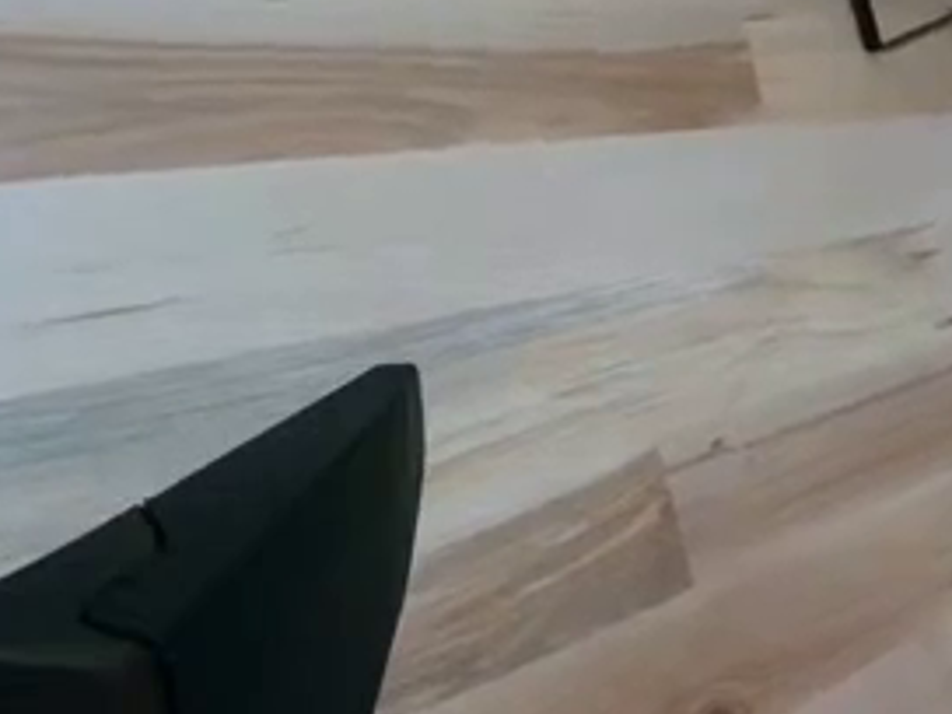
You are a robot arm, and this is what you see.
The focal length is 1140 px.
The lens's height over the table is 24.8 cm.
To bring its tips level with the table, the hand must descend 16.8 cm.
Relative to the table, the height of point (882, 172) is 0.0 cm.
